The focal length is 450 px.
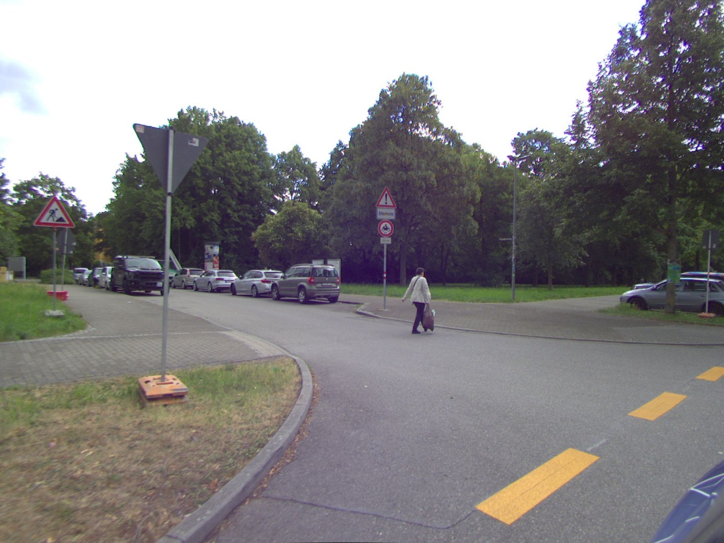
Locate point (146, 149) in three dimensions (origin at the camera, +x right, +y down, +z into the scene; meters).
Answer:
(-2.43, -1.33, 4.97)

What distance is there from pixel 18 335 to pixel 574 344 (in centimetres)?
1085

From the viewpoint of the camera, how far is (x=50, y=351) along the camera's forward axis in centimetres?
674

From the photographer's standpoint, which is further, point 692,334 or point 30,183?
point 30,183

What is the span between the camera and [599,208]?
1678cm

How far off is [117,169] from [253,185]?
26.5 meters

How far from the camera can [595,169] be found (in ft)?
52.7

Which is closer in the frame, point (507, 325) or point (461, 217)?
point (507, 325)

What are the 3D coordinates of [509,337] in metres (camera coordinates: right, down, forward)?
(3.45, 1.48, 10.72)

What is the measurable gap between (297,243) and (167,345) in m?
29.3

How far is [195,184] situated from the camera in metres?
44.9

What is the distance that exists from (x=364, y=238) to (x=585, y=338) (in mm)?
23152

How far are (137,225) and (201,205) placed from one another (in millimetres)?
19965

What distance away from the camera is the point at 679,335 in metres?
11.5

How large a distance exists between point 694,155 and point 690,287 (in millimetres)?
5622

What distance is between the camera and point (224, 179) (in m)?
51.3

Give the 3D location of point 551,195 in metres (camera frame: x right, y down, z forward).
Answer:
(7.13, -2.78, 17.24)

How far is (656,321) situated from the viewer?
1447cm

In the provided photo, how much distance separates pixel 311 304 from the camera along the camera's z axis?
18.5 metres

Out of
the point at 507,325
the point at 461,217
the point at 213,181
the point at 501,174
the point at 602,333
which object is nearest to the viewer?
the point at 602,333

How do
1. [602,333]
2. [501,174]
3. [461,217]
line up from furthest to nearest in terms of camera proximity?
[501,174] → [461,217] → [602,333]

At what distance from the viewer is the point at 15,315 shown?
9.60 m

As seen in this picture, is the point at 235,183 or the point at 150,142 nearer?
the point at 150,142
